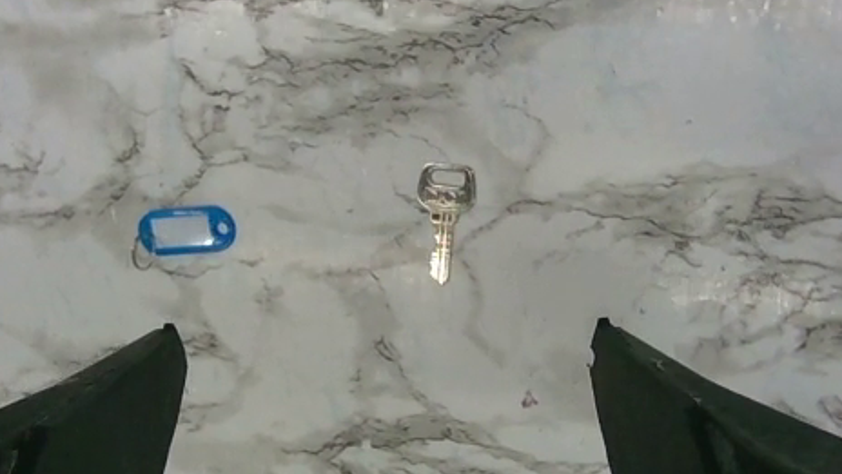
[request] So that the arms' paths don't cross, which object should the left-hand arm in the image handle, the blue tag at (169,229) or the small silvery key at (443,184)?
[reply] The blue tag.
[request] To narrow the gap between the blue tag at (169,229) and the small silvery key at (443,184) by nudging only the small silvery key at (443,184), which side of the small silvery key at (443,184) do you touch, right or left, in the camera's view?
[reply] Right.
